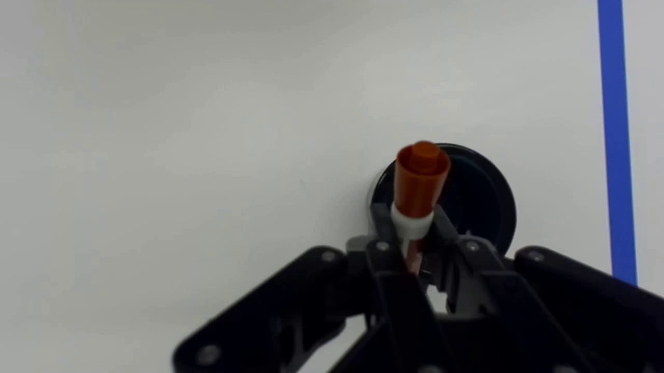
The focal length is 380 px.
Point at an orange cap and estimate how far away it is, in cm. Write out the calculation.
Location: (423, 161)
Edges: (395, 170), (441, 187)
Size in the image = √((441 − 395)² + (187 − 170)²) = 49 px
Actual size ≈ 1.7 cm
Distance = focal length × actual size ÷ size in the image = 380 × 1.7 ÷ 49 = 13.2 cm
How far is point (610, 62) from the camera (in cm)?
35.6
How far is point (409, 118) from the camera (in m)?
0.360
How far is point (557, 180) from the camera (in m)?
0.360
